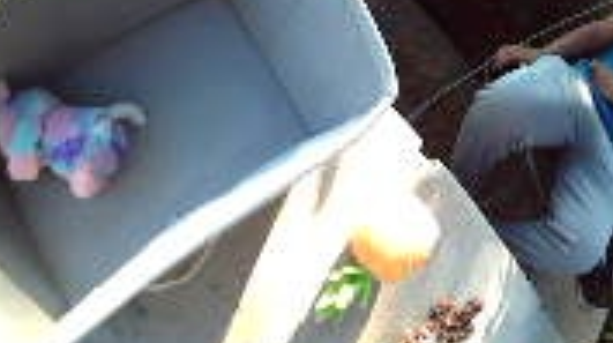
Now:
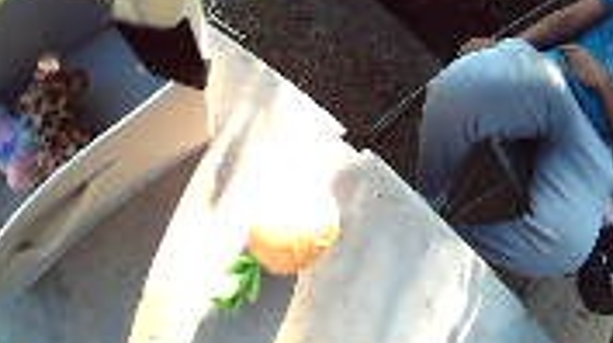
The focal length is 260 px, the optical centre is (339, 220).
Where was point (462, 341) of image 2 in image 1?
[494, 331]
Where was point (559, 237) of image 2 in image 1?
[577, 241]
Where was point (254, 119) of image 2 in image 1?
hidden
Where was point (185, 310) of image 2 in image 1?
[282, 318]
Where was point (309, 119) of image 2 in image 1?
[396, 131]
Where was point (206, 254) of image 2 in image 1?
[308, 263]
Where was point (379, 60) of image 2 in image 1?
[408, 53]
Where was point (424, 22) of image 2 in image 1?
[450, 18]
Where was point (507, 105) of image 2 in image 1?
[543, 119]
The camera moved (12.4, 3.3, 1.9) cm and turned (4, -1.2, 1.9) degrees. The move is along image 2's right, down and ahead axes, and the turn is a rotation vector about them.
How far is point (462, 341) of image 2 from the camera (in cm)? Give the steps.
Same point in image 1: (494, 331)
Lens distortion: too large to triangulate
Estimated depth ~ 45.1 cm
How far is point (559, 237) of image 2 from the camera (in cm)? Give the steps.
Same point in image 1: (577, 241)
Lens distortion: too large to triangulate
Estimated depth ~ 44.6 cm
